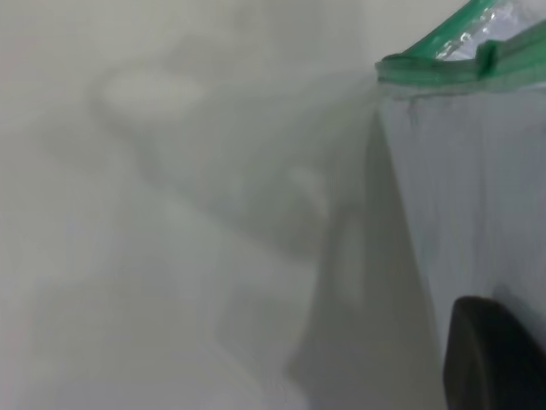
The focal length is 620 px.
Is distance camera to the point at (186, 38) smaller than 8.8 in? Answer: no
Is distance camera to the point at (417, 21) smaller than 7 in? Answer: no
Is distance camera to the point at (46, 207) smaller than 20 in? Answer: yes
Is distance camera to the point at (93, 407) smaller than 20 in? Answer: yes
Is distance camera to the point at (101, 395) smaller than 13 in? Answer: yes
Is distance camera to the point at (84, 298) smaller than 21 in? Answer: yes
